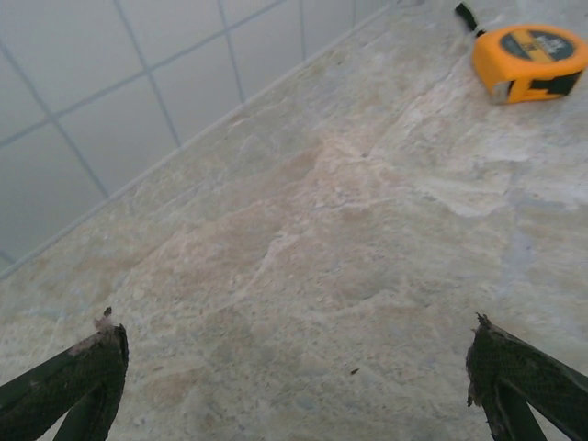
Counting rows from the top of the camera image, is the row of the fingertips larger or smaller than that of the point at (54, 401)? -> Smaller
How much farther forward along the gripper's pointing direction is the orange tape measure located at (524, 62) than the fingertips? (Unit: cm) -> ~15.8 centimetres
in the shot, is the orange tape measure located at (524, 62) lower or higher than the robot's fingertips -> Higher
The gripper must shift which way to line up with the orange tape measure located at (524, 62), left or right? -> Right
